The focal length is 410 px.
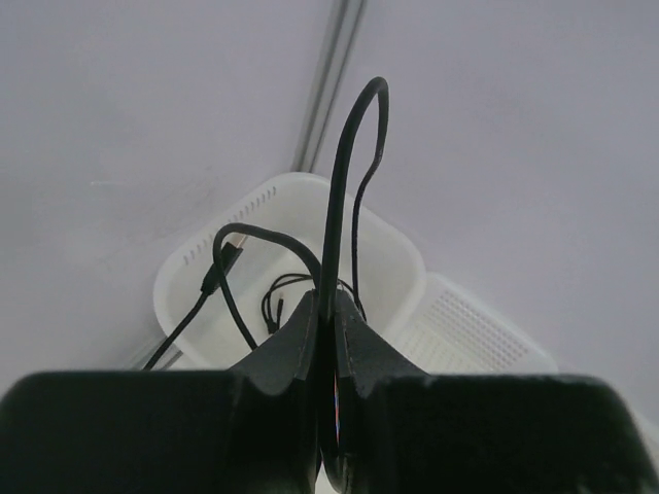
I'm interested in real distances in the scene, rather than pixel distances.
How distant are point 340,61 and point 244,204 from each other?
235mm

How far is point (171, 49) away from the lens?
12.19 inches

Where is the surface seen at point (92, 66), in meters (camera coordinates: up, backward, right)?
(0.126, -0.265, -0.149)

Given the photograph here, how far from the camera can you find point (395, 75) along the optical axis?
0.481 meters

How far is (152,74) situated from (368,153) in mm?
341

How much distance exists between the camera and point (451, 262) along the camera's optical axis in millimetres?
637

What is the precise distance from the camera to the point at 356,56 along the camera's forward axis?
49.5cm

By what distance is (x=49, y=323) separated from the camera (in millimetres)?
408

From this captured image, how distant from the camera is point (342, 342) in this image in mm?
94

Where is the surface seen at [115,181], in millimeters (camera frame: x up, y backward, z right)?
(66, -356, -179)

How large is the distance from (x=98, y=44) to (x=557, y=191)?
46.7cm

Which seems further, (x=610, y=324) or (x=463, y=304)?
(x=463, y=304)

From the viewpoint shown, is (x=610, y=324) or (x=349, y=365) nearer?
(x=349, y=365)

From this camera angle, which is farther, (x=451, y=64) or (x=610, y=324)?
(x=610, y=324)

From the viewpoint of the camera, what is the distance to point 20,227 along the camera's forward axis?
304mm

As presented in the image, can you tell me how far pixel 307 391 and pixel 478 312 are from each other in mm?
634

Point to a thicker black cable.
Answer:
[332, 197]

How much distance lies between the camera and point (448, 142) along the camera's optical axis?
0.499 meters
